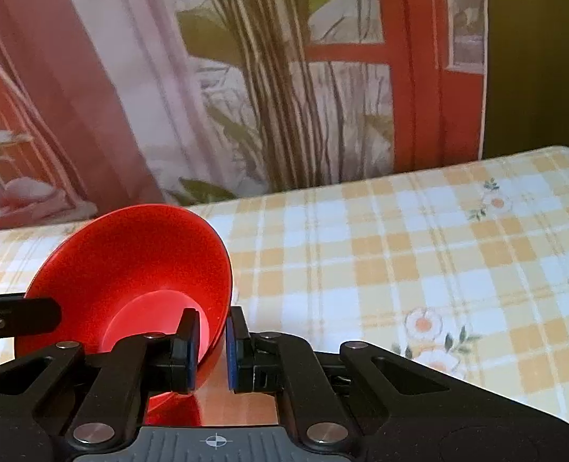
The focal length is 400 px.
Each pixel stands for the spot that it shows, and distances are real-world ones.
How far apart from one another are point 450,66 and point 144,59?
305 mm

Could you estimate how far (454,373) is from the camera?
0.756 feet

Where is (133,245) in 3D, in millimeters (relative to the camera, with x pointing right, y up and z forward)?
(-77, -8, 194)

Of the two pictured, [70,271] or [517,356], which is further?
[517,356]

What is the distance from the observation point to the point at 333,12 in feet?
1.036

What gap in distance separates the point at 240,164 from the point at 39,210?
0.317m

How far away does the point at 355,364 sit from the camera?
84mm

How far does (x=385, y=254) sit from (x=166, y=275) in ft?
0.597

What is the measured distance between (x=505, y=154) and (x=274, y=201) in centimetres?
27.9

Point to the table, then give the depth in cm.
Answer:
(443, 256), 29.8 cm

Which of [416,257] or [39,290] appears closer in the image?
[39,290]

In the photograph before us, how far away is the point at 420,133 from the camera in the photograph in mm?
395

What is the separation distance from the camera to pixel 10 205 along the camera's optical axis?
19.56 inches

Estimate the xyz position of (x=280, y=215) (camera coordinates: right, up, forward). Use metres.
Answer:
(-0.003, 0.014, 0.367)

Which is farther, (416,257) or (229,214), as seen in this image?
(229,214)

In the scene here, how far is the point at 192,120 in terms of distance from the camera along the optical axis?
0.404m

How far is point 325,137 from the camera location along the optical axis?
0.412 m

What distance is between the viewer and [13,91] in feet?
1.187
